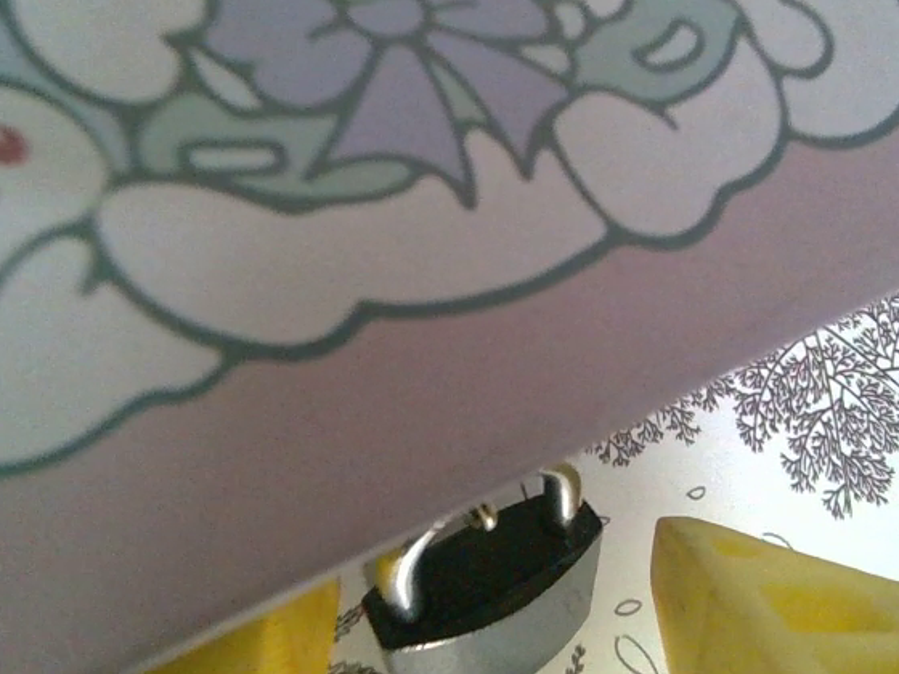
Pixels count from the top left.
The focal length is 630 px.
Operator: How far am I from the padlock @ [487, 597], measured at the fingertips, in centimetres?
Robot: Distance is 0.8 centimetres.
